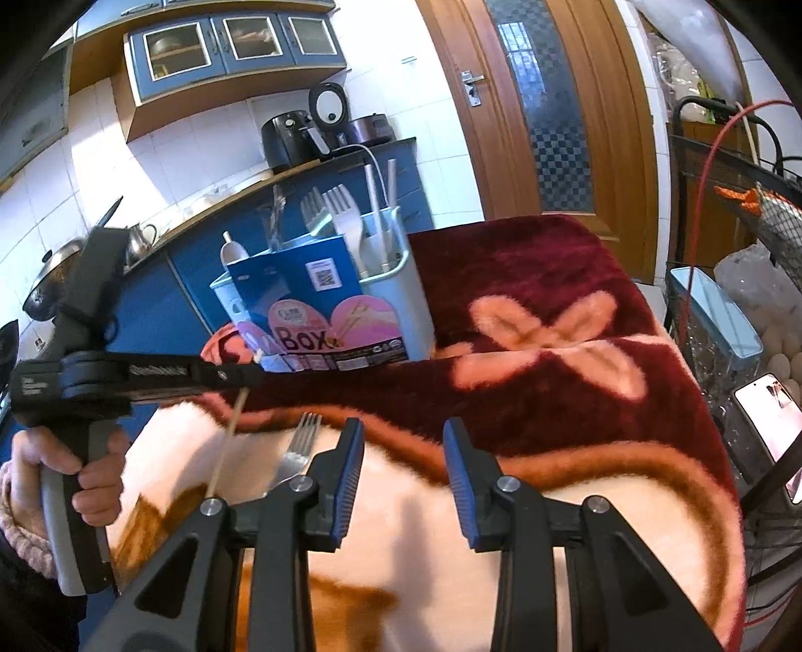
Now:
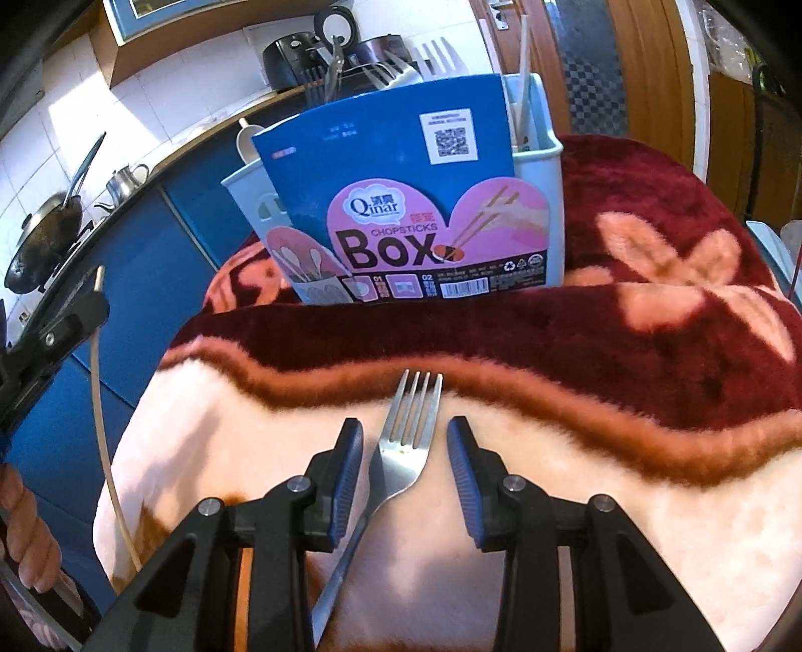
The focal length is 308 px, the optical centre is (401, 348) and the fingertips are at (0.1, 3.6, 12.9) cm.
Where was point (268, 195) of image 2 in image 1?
[237, 300]
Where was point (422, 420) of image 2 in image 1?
[305, 441]
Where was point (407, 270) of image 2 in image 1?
[316, 352]
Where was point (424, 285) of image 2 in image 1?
[327, 361]
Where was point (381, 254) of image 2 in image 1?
[300, 342]
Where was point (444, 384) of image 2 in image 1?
[323, 422]
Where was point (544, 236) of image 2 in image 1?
[395, 328]
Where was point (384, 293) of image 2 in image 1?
[306, 366]
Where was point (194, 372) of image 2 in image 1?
[187, 410]
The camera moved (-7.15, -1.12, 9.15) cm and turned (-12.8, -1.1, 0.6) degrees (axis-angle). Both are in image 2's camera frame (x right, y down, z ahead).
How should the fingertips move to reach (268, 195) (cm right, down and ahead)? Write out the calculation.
Same point in image 1: (237, 300)
Lens distortion: too large to triangulate
Estimated depth ≈ 14.7 cm
Right of the camera ≈ -7.5 cm
Down from the camera ≈ -8.6 cm
From the fingertips = (right, down, depth) - fingertips = (-7.5, -8.6, 14.7) - (0.1, 3.6, 12.9) = (-7.6, -12.2, 1.8) cm
Between the fingers? no
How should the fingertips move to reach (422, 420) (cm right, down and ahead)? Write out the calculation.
Same point in image 1: (305, 441)
Lens distortion: too large to triangulate
Estimated depth ≈ 12.8 cm
Right of the camera = (x - centre x) × depth / focal length = (422 - 401) × 12.8 / 308 = 0.9 cm
Down from the camera = (y - centre y) × depth / focal length = (420 - 348) × 12.8 / 308 = 3.0 cm
From the fingertips = (right, down, depth) - fingertips = (0.9, 3.0, 12.8) - (0.1, 3.6, 12.9) = (0.8, -0.6, -0.1) cm
Between the fingers? yes
